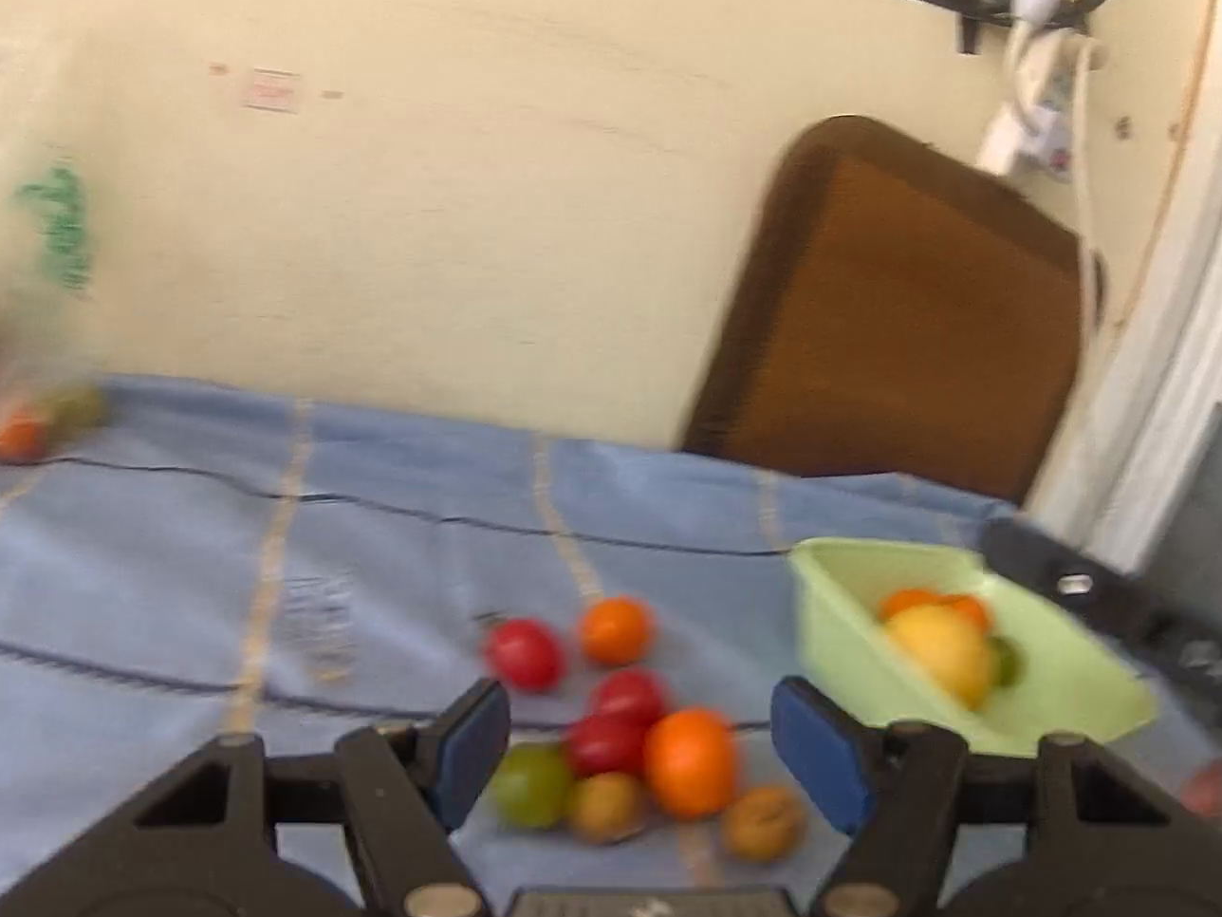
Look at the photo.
> Which of the small fruit at 763,824 or the big yellow fruit at 942,640 sits with a smaller gap to the image's upper border?
the big yellow fruit
> Seen from the camera, does reaching the orange at 689,752 from its right put the hand between the big yellow fruit at 942,640 and the orange at 689,752?
yes
> Trading the positions of the orange at 689,752 and the big yellow fruit at 942,640, which of them, the orange at 689,752 or the big yellow fruit at 942,640, moves to the right?
the orange
> Suppose the image is mirrored top-to-bottom; is the small fruit at 763,824 then positioned lower in it than the big yellow fruit at 942,640?
no
